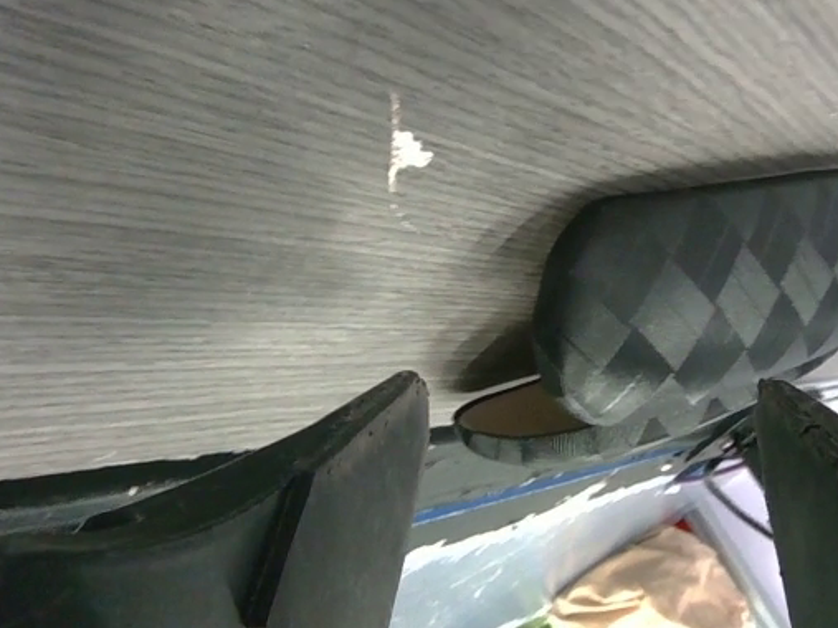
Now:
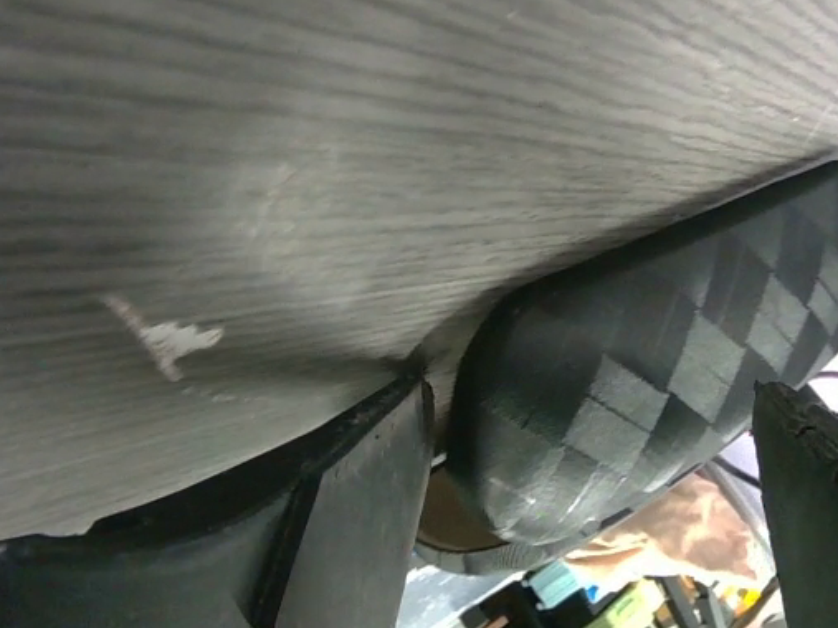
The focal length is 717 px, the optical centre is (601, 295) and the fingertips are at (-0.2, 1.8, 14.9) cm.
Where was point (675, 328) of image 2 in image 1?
[727, 250]
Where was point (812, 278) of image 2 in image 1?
out of view
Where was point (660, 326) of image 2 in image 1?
[715, 245]
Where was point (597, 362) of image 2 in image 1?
[663, 260]
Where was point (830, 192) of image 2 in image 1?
out of view
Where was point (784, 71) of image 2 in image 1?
[831, 61]
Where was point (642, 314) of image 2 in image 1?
[701, 233]
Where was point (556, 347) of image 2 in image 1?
[633, 241]
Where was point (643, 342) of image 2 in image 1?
[705, 259]
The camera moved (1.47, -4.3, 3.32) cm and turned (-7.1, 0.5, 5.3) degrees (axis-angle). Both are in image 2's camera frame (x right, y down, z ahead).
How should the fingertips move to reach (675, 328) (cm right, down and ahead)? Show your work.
Same point in image 1: (727, 250)
Lens distortion: small
Without the rotation = (727, 250) rotated by (7.1, -0.5, -5.3) degrees = (714, 148)
Disparity in y = 148 − 328 = -180 px
Pixels from centre = 148 − 295 = -147 px
Depth = (focal length × move down − pixels from centre × move ahead) ÷ disparity = (717 × (-4.3) − (-147) × 3.32) ÷ (-180) = (-3083.1 − (-488.04)) ÷ (-180) = -2595.06 ÷ (-180) = 14.4 cm
Right of the camera = (x − centre x) × depth ÷ focal length = (675 − 601) × 14.4 ÷ 717 = 1.5 cm
Down from the camera = (y − centre y) × depth ÷ focal length = (328 − 295) × 14.4 ÷ 717 = 0.7 cm
From the fingertips = (right, down, depth) − fingertips = (1.5, 0.7, 14.4) − (-0.2, 1.8, 14.9) = (1.7, -1.1, -0.5) cm
Between the fingers? maybe
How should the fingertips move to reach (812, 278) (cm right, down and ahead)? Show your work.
Same point in image 1: out of view, so can't triangulate
Depth ≈ 18.1 cm
Right of the camera = (x − centre x) × depth ÷ focal length = (812 − 601) × 18.1 ÷ 717 = 5.3 cm
Down from the camera = (y − centre y) × depth ÷ focal length = (278 − 295) × 18.1 ÷ 717 = -0.4 cm
From the fingertips = (right, down, depth) − fingertips = (5.3, -0.4, 18.1) − (-0.2, 1.8, 14.9) = (5.5, -2.2, 3.2) cm
Between the fingers? no
